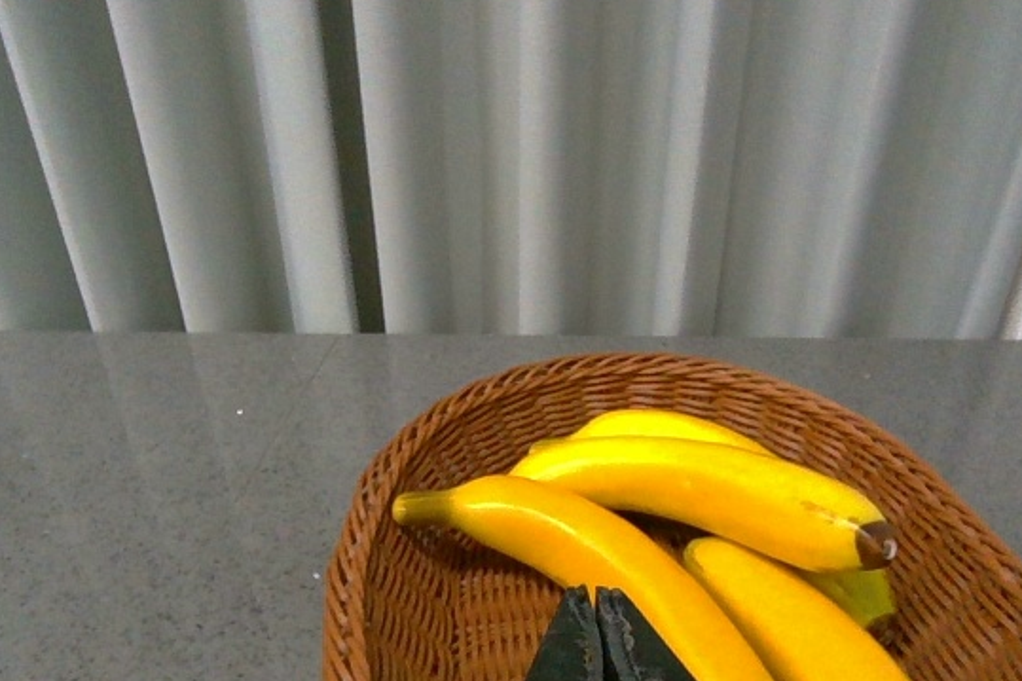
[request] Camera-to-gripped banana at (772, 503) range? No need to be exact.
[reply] 12 inches
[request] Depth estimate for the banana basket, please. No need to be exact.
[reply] 13 inches
